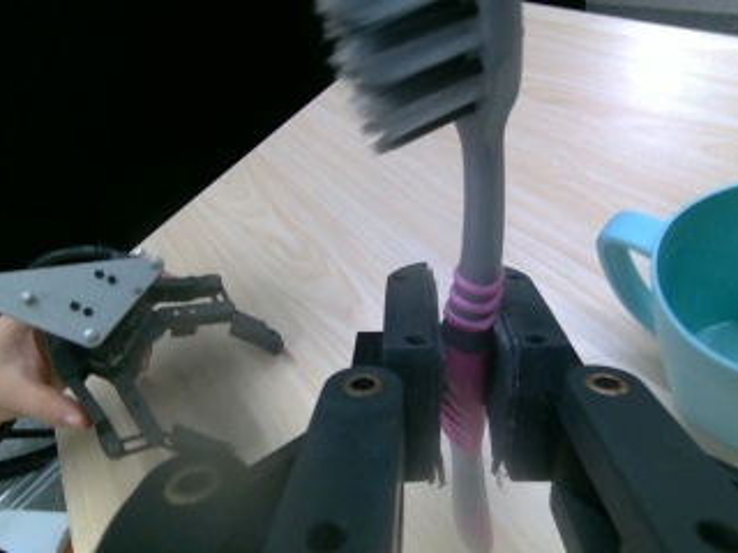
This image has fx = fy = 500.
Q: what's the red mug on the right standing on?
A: the mug on the right is actually light blue, not red, and it's standing on the wooden tabletop.
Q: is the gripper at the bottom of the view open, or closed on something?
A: it's closed on something, with a toothbrush held between its jaws.
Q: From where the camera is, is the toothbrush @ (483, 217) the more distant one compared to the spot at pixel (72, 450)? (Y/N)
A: N.
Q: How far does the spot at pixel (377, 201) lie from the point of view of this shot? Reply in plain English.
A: The estimated depth of the spot at pixel (377, 201) from the camera is 43.1 cm.
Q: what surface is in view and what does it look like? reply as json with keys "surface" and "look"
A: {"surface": "table", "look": "light wood grain"}
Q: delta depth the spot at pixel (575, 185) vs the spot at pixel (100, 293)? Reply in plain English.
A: The additional distance from the camera to the spot at pixel (575, 185), beyond the spot at pixel (100, 293), is 5.9 cm.
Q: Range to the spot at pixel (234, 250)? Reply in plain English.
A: The depth at the spot at pixel (234, 250) is 48.3 cm.
